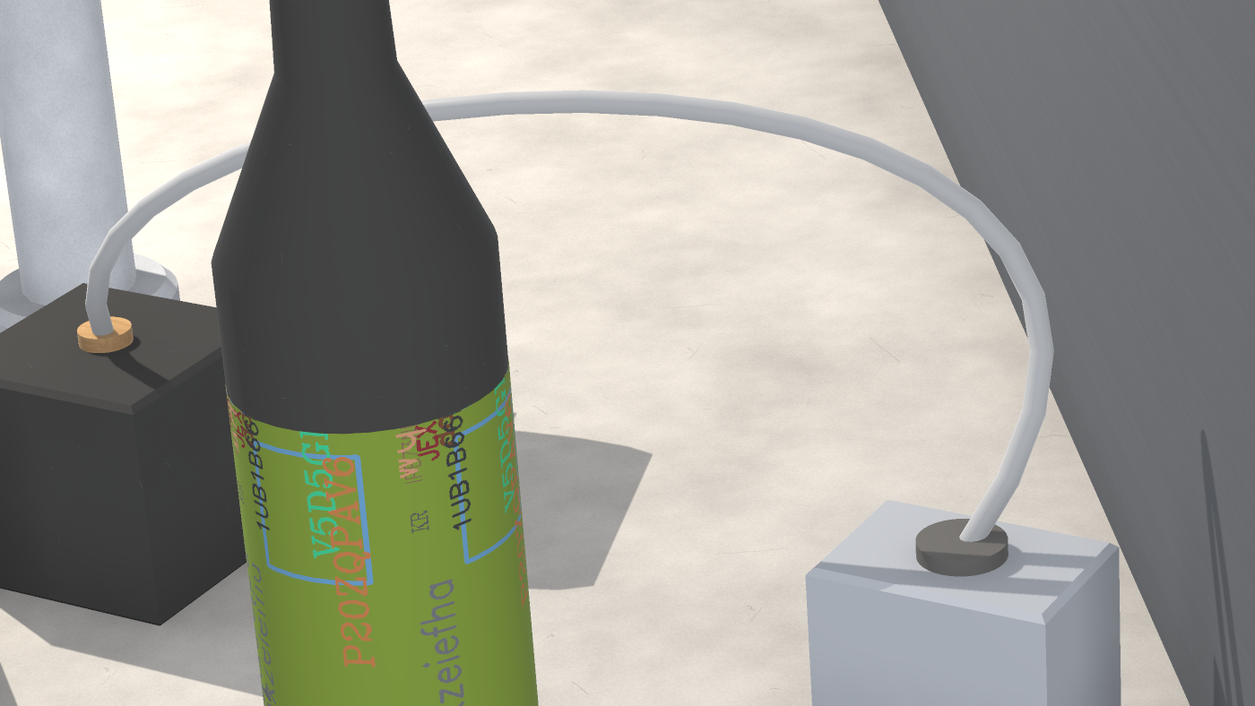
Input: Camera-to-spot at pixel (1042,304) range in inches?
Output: 42.5 inches.
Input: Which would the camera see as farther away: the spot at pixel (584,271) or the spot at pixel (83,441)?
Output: The spot at pixel (584,271).
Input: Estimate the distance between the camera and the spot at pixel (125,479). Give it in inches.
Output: 46.9 inches.
